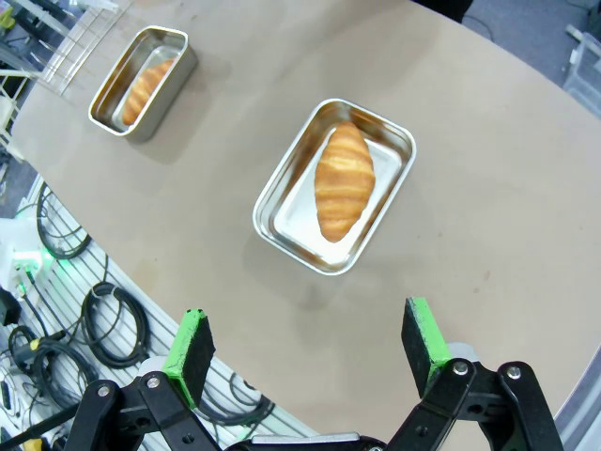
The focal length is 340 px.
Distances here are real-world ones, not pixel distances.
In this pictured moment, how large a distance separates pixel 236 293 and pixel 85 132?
41.5 centimetres

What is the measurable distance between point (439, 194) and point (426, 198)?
0.71 inches

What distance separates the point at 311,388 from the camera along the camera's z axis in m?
0.403

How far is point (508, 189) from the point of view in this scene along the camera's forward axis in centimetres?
38.0

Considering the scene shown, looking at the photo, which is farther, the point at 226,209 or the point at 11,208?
the point at 11,208

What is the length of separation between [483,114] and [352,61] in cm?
19.5

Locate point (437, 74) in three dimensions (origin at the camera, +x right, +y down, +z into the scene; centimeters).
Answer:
(18.9, -21.8, 41.1)

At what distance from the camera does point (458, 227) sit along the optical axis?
0.389 m

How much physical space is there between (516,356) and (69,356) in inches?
33.91

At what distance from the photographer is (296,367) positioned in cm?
40.9

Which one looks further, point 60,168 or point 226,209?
point 60,168

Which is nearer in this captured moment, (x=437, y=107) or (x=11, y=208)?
(x=437, y=107)

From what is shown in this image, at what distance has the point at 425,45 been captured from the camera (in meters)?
0.418

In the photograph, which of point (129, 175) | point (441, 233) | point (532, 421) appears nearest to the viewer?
point (532, 421)

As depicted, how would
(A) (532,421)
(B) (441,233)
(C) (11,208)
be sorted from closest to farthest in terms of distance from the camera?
(A) (532,421), (B) (441,233), (C) (11,208)

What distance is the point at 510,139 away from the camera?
38.4cm

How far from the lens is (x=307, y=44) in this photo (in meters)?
0.451

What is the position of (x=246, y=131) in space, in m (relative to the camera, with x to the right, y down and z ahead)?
(-0.075, -0.140, 0.454)

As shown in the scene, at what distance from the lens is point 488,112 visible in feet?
1.290

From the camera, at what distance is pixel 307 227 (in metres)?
0.422

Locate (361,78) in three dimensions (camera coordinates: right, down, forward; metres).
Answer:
(0.083, -0.211, 0.431)

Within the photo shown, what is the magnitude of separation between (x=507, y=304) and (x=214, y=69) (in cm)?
53.3

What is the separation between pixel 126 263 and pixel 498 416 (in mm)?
509
